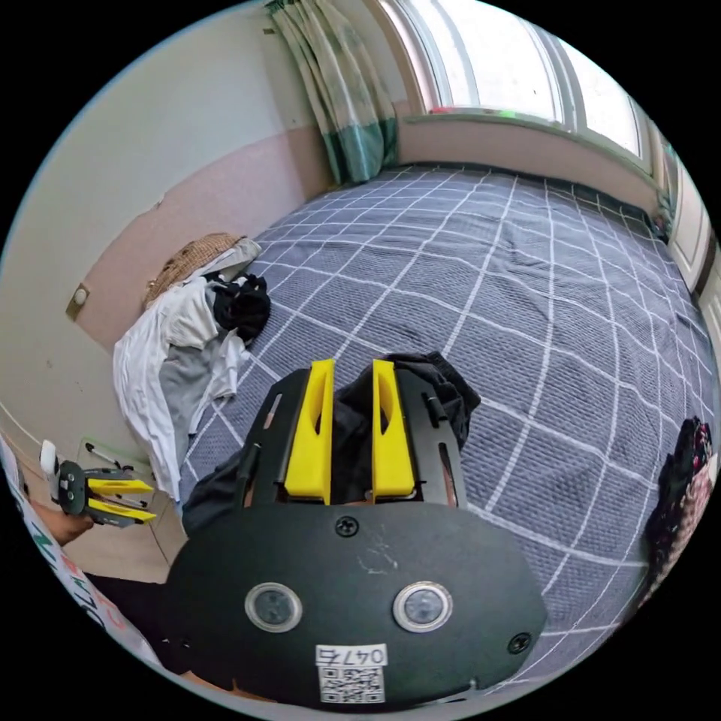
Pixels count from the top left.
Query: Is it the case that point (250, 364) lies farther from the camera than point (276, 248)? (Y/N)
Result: N
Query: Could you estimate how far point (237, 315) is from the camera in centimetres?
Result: 52.7 centimetres
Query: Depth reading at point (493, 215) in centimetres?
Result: 59.2 centimetres
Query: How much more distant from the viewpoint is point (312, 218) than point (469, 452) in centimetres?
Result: 69.0 centimetres
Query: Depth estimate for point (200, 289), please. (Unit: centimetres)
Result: 50.8 centimetres
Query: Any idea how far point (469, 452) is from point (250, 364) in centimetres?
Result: 53.7 centimetres
